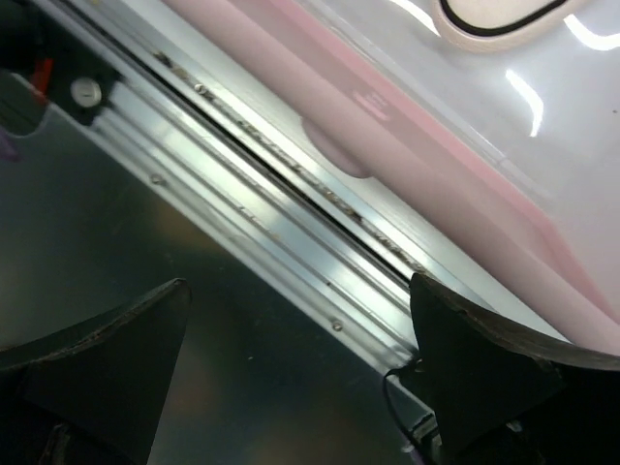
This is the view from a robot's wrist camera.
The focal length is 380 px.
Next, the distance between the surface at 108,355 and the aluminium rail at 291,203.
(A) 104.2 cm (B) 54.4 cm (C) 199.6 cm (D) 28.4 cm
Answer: (D)
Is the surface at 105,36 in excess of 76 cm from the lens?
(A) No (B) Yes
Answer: (A)
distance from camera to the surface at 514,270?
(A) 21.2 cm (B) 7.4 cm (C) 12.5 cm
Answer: (C)
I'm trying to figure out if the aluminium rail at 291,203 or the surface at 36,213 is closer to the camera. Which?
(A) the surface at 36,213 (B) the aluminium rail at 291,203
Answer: (B)
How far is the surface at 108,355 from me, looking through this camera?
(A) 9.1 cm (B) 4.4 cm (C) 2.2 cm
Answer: (A)
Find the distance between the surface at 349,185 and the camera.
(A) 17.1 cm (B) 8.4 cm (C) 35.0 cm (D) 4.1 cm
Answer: (C)
